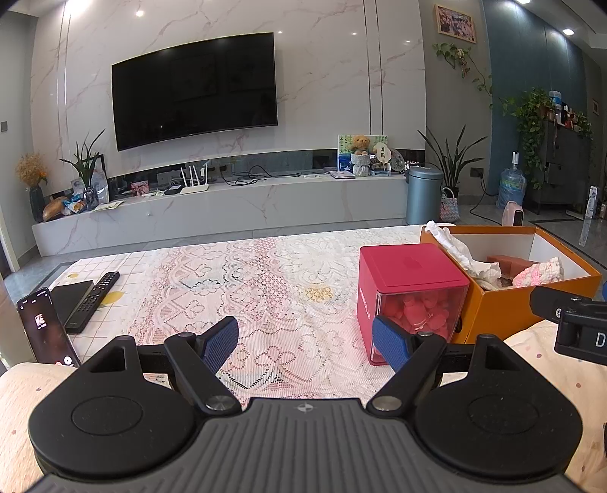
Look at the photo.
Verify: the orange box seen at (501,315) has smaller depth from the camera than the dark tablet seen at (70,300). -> Yes.
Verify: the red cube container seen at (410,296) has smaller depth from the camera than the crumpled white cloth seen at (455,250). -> Yes.
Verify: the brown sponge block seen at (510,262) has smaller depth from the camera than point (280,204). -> Yes.
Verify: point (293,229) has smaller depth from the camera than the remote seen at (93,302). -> No.
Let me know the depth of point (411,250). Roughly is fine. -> The camera is 37cm from point (411,250).
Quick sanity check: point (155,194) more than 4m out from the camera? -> No.
